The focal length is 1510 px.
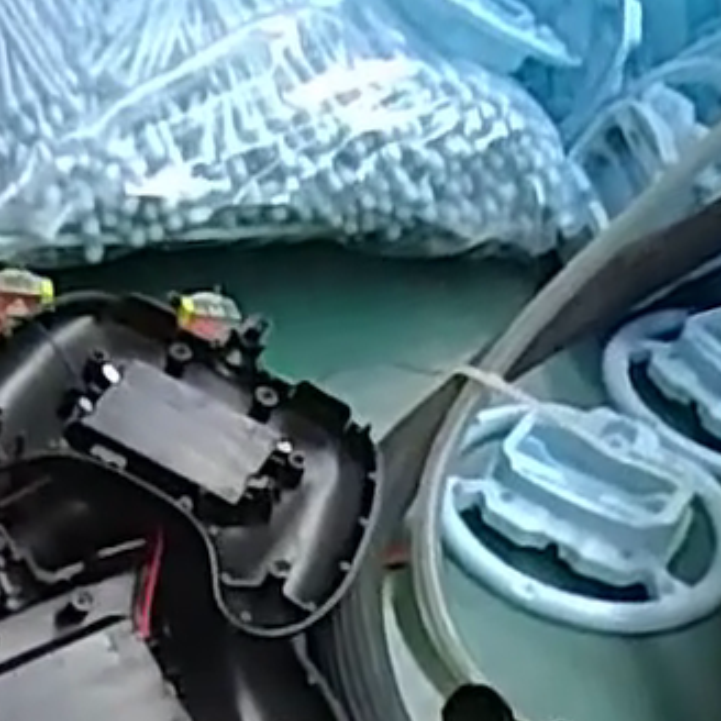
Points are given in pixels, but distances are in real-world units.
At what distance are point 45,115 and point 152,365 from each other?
0.592 ft

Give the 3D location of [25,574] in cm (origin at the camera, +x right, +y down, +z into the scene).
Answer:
(-9.0, 5.8, 39.7)

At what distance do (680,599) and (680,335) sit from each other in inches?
5.91

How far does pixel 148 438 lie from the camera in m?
0.43

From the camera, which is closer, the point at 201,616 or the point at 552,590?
the point at 201,616

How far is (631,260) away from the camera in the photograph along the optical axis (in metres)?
0.52

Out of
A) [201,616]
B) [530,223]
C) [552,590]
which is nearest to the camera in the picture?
[201,616]

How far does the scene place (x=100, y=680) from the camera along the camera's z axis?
1.266 ft

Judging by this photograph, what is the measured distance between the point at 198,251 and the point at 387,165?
0.260ft

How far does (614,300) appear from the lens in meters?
0.52

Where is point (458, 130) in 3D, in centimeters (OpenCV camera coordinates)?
(3.7, -8.9, 60.2)

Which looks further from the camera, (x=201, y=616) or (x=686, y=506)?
(x=686, y=506)

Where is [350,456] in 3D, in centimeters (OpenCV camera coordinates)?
(-0.3, 2.9, 45.3)

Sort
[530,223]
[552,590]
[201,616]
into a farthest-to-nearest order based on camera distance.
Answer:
[530,223]
[552,590]
[201,616]

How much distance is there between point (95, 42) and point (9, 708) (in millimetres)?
377

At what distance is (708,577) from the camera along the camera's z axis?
49.5 centimetres

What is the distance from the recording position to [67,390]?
0.43 m

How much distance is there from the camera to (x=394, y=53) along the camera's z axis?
2.099ft

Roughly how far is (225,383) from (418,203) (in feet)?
0.55

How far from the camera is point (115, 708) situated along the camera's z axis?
0.39 m

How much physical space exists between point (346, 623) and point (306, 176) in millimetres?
204

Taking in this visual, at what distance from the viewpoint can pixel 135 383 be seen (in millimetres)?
449
